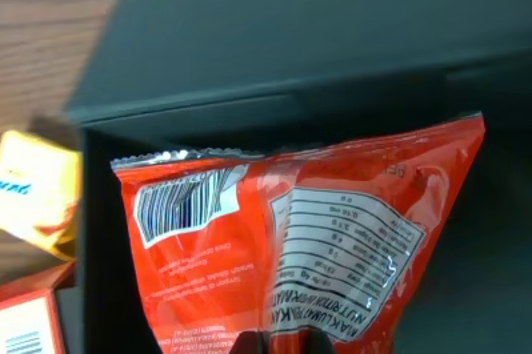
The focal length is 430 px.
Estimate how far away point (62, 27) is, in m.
0.251
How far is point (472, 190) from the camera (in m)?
0.179
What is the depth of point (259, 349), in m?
0.084
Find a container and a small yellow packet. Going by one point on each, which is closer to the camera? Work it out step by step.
Container: pixel (286, 53), depth ≈ 12.6 cm
Small yellow packet: pixel (34, 186), depth ≈ 21.8 cm
Depths: 12.6 < 21.8
Closer: container
